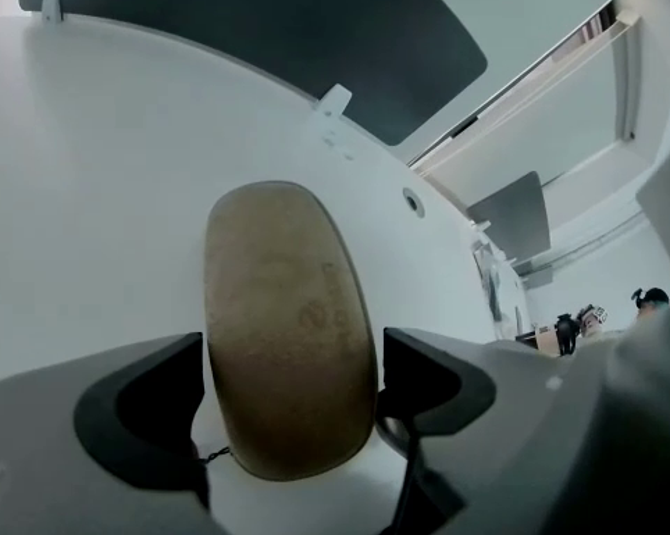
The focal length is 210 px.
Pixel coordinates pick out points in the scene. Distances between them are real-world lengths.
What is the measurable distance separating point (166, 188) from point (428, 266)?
35.7 cm

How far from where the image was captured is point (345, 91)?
0.853 feet

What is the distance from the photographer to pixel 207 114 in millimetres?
155

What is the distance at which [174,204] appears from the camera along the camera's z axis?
0.395ft

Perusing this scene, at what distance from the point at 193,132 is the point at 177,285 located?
0.143m

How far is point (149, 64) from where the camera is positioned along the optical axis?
0.113 m

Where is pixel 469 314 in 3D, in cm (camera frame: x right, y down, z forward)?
(26.4, 9.8, 39.4)

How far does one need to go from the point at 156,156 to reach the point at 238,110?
0.119 meters

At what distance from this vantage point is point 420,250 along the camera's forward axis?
33.4cm

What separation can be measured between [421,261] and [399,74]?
29.1cm

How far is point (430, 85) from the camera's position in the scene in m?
0.252

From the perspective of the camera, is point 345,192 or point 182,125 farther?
point 345,192

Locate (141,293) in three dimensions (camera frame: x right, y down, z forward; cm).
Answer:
(-11.5, 2.1, 9.6)

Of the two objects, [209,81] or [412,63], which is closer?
[209,81]

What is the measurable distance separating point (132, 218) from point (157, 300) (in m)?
0.059

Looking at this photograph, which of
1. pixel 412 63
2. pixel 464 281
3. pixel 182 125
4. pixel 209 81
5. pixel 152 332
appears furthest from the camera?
pixel 464 281

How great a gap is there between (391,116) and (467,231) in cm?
42.3

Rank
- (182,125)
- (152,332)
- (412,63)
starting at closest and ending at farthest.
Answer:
(152,332) → (182,125) → (412,63)

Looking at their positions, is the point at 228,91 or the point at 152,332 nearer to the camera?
the point at 152,332

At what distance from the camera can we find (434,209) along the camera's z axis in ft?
1.473

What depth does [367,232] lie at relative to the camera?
0.844 ft

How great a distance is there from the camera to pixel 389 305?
0.243 metres

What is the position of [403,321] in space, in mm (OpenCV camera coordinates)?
(82, 65, 251)
